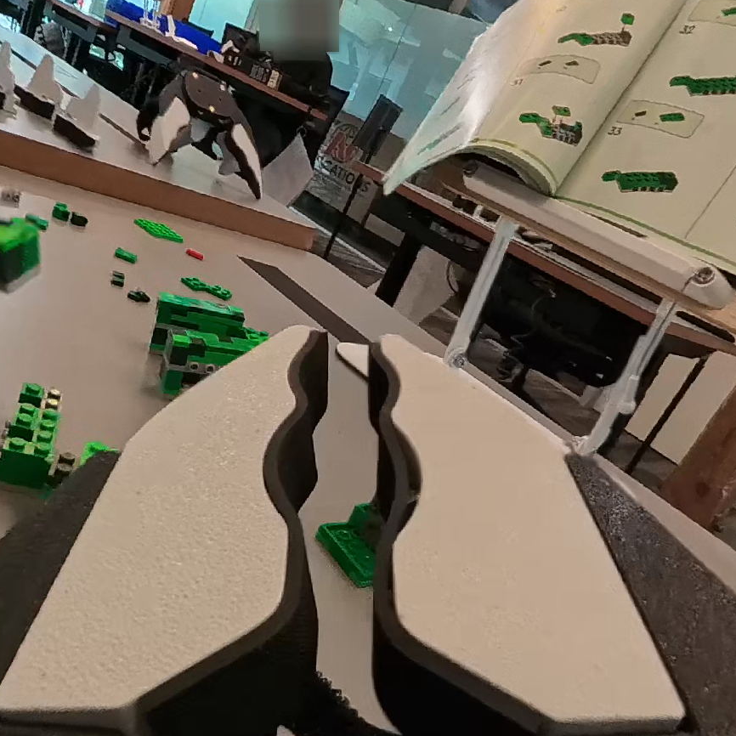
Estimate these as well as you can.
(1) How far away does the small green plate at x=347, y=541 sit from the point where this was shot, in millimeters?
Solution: 285 millimeters
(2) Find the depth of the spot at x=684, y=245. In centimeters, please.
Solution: 42.6 centimeters
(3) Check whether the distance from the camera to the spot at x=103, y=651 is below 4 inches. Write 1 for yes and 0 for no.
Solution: 1
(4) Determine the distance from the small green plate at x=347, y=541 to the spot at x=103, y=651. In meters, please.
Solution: 0.224 meters
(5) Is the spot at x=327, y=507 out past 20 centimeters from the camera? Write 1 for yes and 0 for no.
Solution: 1
